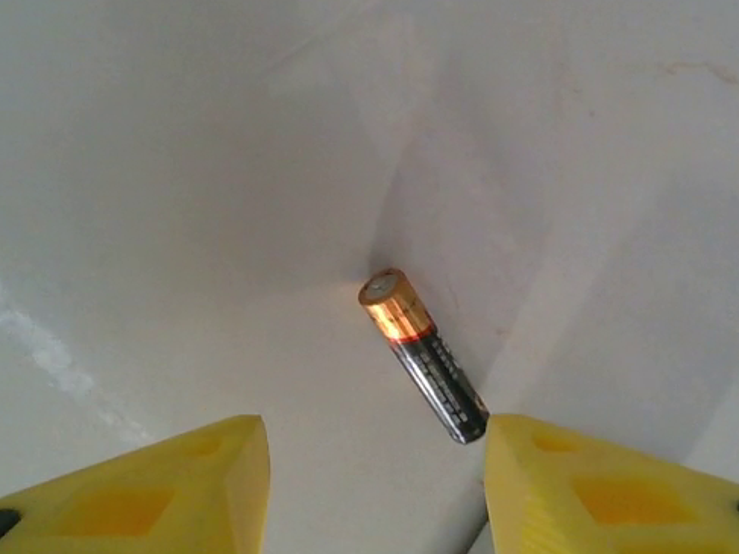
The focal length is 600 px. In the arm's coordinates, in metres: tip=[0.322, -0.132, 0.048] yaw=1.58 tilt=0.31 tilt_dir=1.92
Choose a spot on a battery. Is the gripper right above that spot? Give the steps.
Battery: pixel (425, 358)
Where the gripper would land: (328, 338)
Offset right in the picture ≈ 0.017 m
Offset up in the picture ≈ -0.003 m
Picture right, in the arm's axes = (cos(yaw), sin(yaw)) = (cos(1.58), sin(1.58)) = (-0.009, 1.000)
Picture up, in the arm's axes = (-sin(yaw), cos(yaw)) = (-1.000, -0.009)
Move = offset right × picture right + offset up × picture up = 0.017 × (-0.009, 1.000) + (-0.003) × (-1.000, -0.009) = (0.003, 0.017) m
New position = tip + move = (0.322, -0.132) + (0.003, 0.017) = (0.325, -0.115) m
Length of the move = √(0.003² + 0.017²) = 0.017 m
Lined up (within 0.02 m)? 0.017 < 0.02, so yes
